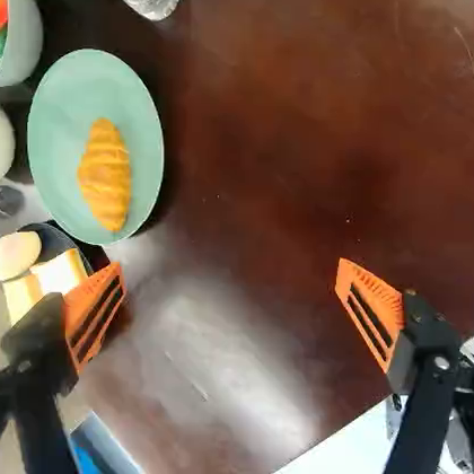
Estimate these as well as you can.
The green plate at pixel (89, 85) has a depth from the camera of 35 cm.
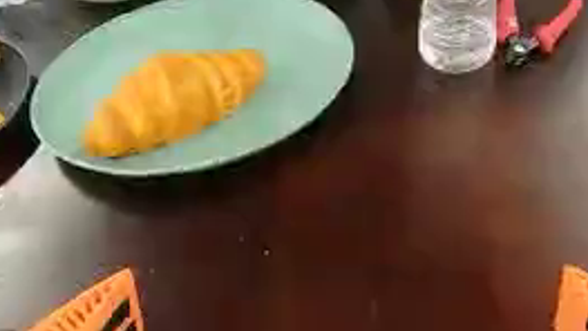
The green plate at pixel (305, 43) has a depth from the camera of 45 cm.
